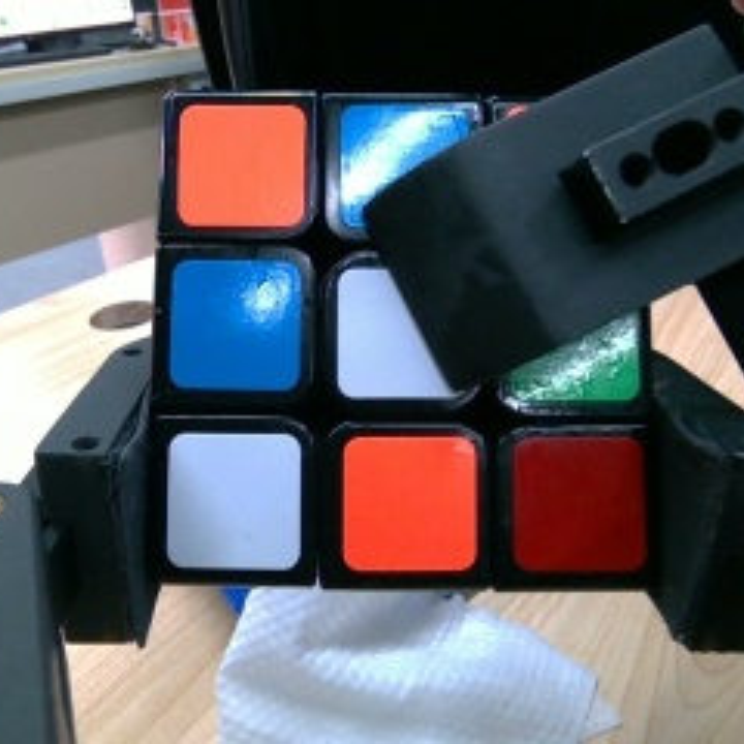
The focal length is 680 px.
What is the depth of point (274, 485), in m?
0.08
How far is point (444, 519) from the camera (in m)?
0.08
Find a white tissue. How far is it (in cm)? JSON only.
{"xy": [379, 668], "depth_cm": 18.8}
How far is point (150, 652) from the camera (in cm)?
22.4
